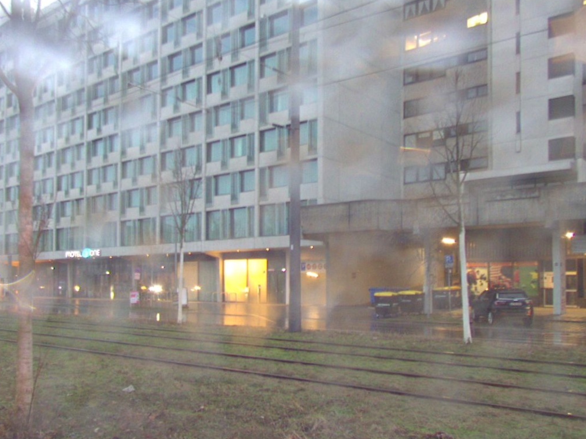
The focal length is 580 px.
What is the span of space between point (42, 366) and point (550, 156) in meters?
39.7

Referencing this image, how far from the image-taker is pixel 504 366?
32.9 feet

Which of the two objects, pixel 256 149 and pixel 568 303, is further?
pixel 256 149

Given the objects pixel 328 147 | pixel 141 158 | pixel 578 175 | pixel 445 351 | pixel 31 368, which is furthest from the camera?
pixel 141 158

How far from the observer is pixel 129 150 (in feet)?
180

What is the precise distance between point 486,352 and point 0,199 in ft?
231

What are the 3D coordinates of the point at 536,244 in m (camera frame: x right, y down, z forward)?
(15.37, 1.60, 38.69)

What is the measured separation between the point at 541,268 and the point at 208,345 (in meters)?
31.0

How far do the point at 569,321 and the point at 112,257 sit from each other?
4028cm

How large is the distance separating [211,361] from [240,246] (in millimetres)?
35460

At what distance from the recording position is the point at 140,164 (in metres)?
54.2

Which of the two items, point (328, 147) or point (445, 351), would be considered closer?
point (445, 351)

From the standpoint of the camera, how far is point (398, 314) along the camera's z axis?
3217cm

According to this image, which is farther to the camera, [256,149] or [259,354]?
[256,149]

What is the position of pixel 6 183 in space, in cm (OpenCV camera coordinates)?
(-3525, -443, 6912)

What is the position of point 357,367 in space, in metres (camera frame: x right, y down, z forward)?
(1.06, 2.37, 9.58)

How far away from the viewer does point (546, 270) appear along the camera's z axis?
39130 millimetres

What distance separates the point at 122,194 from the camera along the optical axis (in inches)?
2168

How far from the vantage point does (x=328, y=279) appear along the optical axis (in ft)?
134

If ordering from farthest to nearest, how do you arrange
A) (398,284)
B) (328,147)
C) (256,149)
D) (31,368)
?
1. (398,284)
2. (256,149)
3. (328,147)
4. (31,368)

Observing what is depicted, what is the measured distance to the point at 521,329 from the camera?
25.9 m

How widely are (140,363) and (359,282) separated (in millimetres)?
35352

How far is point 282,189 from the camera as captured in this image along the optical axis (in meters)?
43.5
